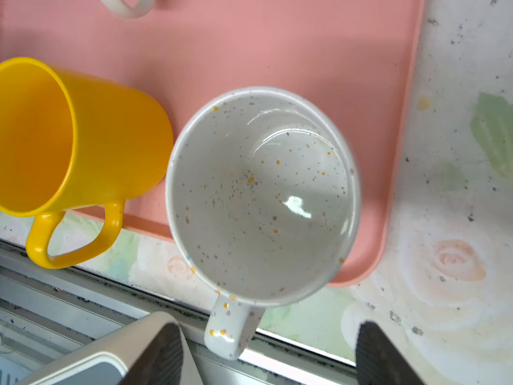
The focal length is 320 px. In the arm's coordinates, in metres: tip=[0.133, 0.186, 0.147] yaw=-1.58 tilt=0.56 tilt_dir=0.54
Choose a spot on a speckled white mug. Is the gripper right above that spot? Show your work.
Speckled white mug: at (263, 188)
Going straight down, the gripper lands at: (296, 286)
Offset right in the image: about -0.043 m
Offset up in the image: about 0.030 m
Image right, in the arm's axes = (cos(yaw), sin(yaw)) = (cos(-1.58), sin(-1.58)) = (-0.009, -1.000)
Image up, in the arm's axes = (-sin(yaw), cos(yaw)) = (1.000, -0.009)
Move = offset right * image right + offset up * image up = -0.043 * (-0.009, -1.000) + 0.030 * (1.000, -0.009) = (0.030, 0.043) m
Target = tip + move = (0.133, 0.186) + (0.030, 0.043) = (0.163, 0.229) m
Distance to move = sqrt(0.030^2 + 0.043^2) = 0.052 m
Lined up (within 0.02 m)? 0.052 >= 0.02, so no
